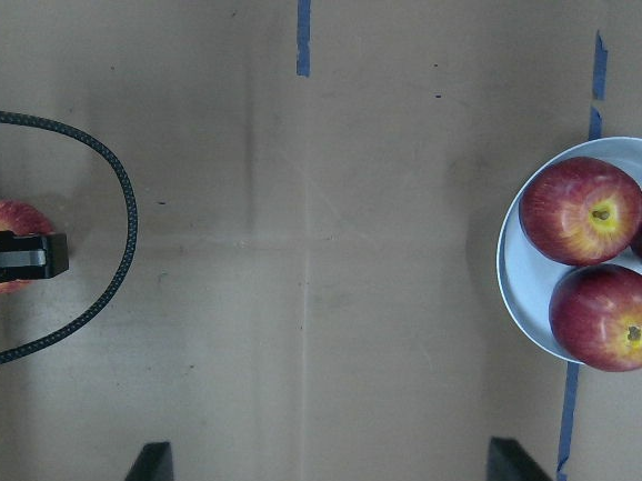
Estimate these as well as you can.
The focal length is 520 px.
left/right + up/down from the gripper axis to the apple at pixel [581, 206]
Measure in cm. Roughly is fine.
19 right; 8 up

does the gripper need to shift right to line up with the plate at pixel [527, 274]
yes

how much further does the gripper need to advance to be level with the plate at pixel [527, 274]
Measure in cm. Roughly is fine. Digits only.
27

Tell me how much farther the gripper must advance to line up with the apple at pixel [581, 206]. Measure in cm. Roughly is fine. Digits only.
20

